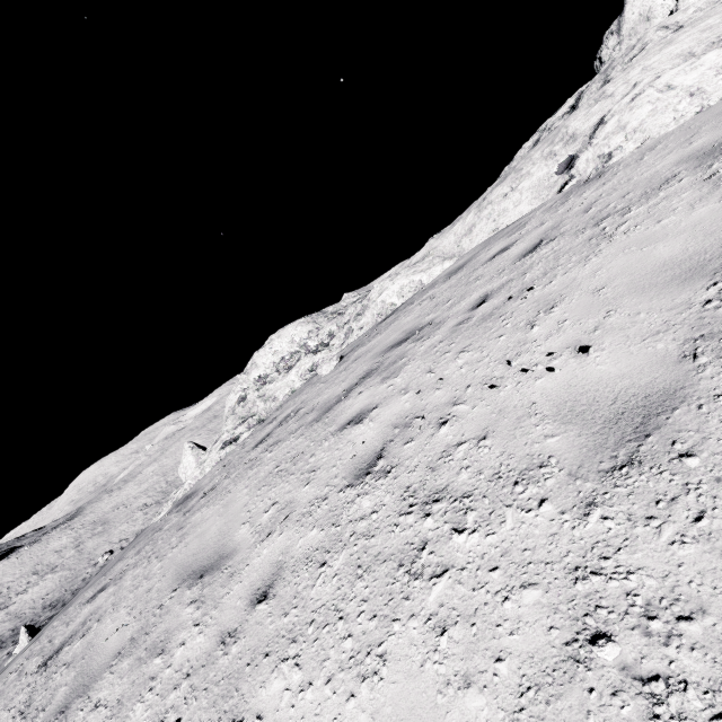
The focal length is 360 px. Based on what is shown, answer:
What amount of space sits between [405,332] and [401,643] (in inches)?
189

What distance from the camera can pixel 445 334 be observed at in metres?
4.93

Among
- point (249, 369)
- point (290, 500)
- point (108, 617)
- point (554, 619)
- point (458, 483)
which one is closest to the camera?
point (554, 619)

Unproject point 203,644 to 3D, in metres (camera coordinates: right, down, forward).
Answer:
(-1.35, 2.44, 3.10)

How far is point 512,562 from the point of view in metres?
1.96

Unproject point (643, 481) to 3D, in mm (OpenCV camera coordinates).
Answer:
(1447, 615, 1849)

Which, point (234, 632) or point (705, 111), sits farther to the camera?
point (705, 111)

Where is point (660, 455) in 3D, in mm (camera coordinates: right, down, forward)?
(1568, 493, 1890)

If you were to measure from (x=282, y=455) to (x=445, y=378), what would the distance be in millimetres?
2778

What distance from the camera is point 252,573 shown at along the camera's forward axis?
11.3 ft

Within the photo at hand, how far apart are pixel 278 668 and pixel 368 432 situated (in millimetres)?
2159

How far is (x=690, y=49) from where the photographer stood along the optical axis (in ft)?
22.4

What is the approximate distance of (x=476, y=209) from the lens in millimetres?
9969

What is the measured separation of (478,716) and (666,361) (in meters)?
2.22

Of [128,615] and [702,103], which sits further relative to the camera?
[702,103]

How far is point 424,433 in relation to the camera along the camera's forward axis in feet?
11.0

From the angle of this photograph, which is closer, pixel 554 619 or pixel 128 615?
pixel 554 619

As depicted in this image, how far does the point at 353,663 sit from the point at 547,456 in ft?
5.62

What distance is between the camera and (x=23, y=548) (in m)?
61.0

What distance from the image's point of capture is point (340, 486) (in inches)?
142

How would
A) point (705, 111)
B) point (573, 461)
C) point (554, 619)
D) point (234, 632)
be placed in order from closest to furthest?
point (554, 619) < point (573, 461) < point (234, 632) < point (705, 111)

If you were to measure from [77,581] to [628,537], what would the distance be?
54.0 metres

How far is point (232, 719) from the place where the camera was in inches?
92.4
